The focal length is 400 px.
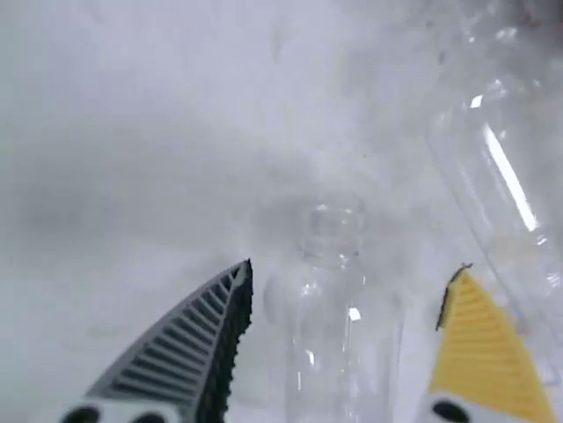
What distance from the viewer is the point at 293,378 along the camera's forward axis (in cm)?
16.1

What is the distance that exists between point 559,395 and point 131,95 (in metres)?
0.20

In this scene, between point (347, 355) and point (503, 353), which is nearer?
point (503, 353)

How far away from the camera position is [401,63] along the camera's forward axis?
4.31 inches

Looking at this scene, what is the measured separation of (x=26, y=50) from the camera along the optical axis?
0.11 meters

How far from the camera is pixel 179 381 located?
0.273 ft

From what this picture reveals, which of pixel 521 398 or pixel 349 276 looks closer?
pixel 521 398

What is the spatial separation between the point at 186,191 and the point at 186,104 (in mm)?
27

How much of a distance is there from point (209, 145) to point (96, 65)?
1.46 inches

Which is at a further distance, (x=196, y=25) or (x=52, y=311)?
(x=52, y=311)

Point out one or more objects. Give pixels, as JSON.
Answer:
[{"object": "clear plastic bottle", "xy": [339, 353]}]

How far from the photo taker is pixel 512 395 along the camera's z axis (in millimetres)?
79

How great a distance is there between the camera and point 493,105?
0.375 feet

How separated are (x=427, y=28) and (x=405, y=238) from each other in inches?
2.50

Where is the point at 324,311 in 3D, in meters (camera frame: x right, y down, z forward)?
(0.015, 0.036, 0.147)

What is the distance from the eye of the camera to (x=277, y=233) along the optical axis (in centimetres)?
13.2

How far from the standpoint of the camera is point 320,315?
0.483ft

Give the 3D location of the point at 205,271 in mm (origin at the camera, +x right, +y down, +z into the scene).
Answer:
(-27, 21, 139)
